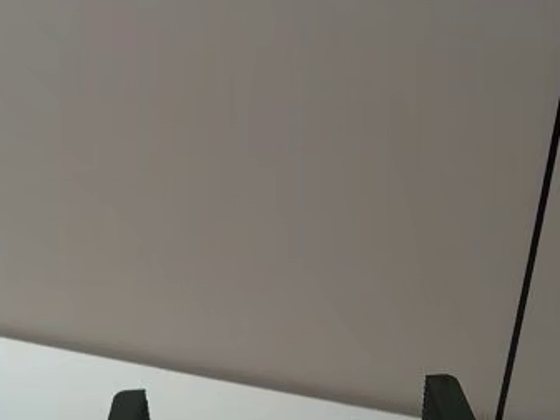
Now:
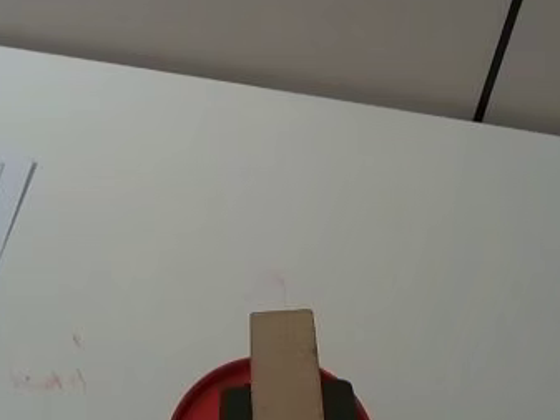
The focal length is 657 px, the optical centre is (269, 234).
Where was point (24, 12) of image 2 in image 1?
[166, 342]
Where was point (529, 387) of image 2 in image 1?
out of view
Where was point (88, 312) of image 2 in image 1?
out of view
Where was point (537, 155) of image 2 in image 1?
out of view
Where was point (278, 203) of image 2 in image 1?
out of view
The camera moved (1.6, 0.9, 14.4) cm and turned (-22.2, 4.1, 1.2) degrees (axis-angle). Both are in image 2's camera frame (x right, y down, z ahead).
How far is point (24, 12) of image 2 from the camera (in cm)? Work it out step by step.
Match in image 1: (166, 342)
Lens distortion: small
Corrected for the turn = (166, 342) rotated by (22.2, -4.1, -1.2) degrees = (115, 86)
Parallax in x = 115 - 24 = 91 px
Pixels from centre = 115 - 269 = -154 px
Depth = (focal length * move right - pixels from centre * move ahead) / parallax = (657 * 1.6 - (-154) * 14.4) / 91 = (1051.2 - (-2217.6)) / 91 = 3268.8 / 91 = 35.9 cm
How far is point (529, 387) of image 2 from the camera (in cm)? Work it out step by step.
Match in image 1: out of view, so can't triangulate
Depth ≈ 25.7 cm
